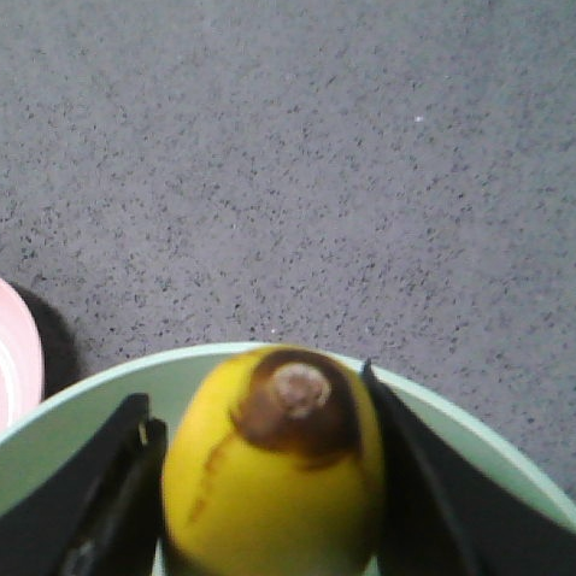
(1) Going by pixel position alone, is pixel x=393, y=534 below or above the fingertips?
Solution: Pixel x=393, y=534 appears below the fingertips in the image.
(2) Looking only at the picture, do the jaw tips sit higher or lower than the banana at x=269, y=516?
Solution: The jaw tips are higher in the picture.
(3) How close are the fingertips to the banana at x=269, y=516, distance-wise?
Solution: About 37 millimeters from the banana at x=269, y=516.
